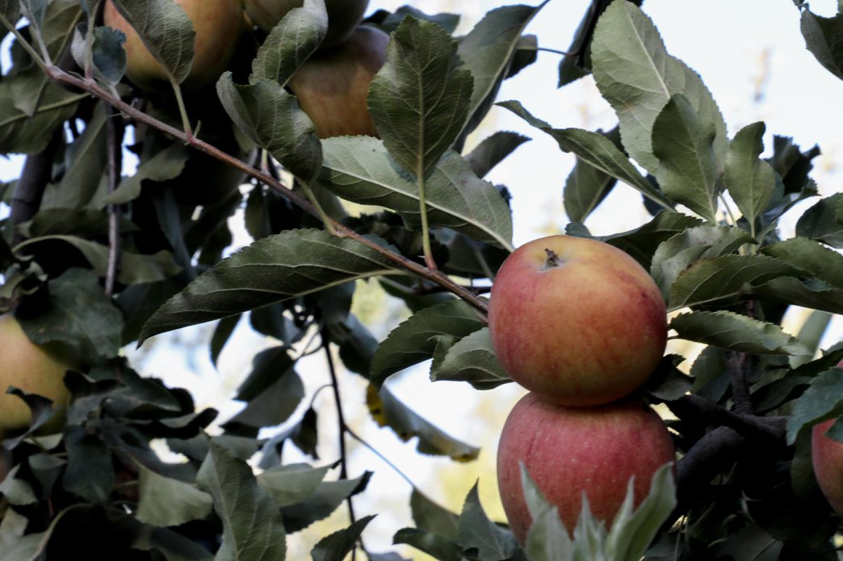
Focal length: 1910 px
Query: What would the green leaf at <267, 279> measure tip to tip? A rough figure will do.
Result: 10 cm
